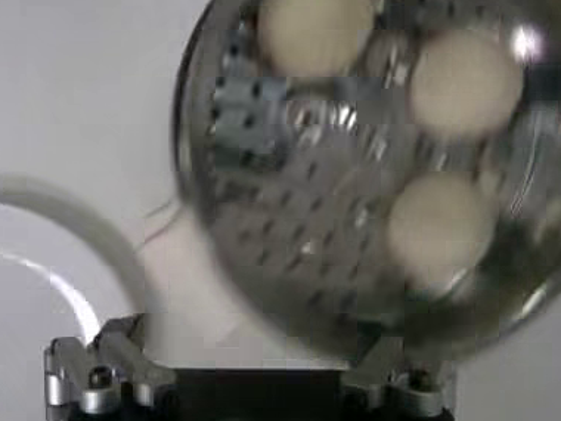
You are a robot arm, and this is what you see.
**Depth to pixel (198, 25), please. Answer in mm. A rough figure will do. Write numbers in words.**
Three hundred one millimetres.

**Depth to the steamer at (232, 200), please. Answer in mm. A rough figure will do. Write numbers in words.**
Three hundred forty-three millimetres.

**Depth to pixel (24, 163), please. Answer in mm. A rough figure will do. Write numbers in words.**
Four hundred twenty-eight millimetres.

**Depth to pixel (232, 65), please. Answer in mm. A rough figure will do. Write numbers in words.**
Three hundred twenty-six millimetres.

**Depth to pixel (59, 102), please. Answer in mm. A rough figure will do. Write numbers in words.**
Four hundred twenty-nine millimetres.

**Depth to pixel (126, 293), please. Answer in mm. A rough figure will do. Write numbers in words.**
Four hundred sixty millimetres.

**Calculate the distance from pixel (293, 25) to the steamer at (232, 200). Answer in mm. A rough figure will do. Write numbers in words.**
One hundred twenty-two millimetres.

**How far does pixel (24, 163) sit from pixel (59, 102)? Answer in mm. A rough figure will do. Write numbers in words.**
Sixty-six millimetres.

